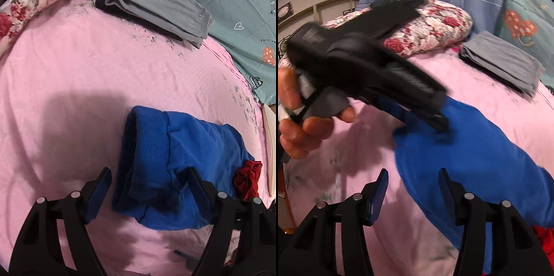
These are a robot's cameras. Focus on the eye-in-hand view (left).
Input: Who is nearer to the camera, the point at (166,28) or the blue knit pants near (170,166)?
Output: blue knit pants near (170,166)
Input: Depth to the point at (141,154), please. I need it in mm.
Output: 103
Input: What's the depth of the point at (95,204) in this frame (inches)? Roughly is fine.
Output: 3
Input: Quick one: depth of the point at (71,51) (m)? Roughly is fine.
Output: 0.13
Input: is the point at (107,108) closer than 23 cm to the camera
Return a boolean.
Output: True
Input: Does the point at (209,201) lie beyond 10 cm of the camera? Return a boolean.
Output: False
